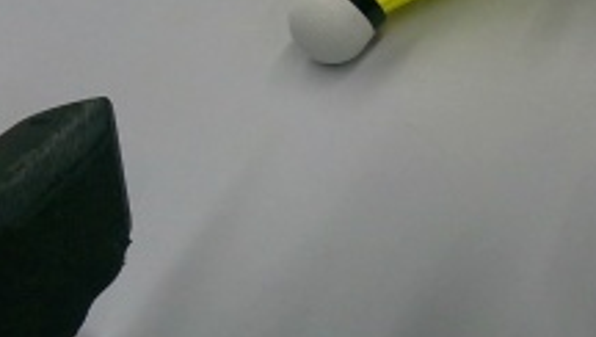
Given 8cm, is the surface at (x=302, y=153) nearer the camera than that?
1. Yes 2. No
2
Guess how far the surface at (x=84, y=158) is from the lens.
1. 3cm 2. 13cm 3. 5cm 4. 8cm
4
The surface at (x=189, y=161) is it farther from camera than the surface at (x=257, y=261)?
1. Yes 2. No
1
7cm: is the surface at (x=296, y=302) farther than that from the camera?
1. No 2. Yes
2
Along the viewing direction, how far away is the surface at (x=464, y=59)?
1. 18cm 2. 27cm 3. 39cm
1
